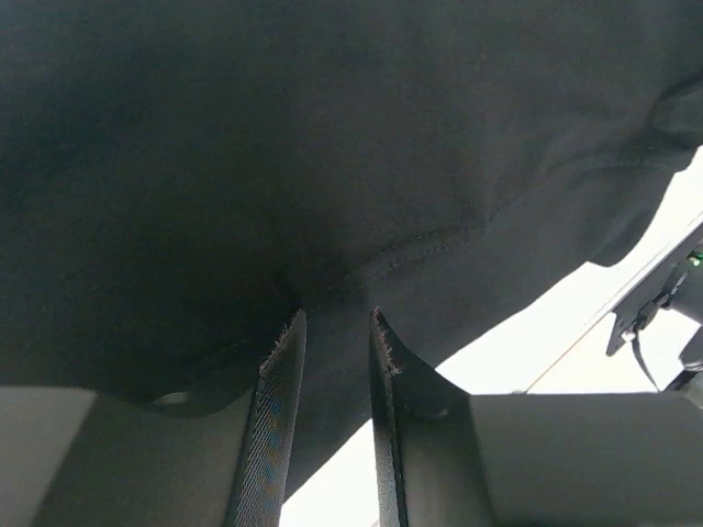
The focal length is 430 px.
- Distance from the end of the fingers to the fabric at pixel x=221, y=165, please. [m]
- 0.064 m
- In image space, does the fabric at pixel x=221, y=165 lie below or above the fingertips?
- above
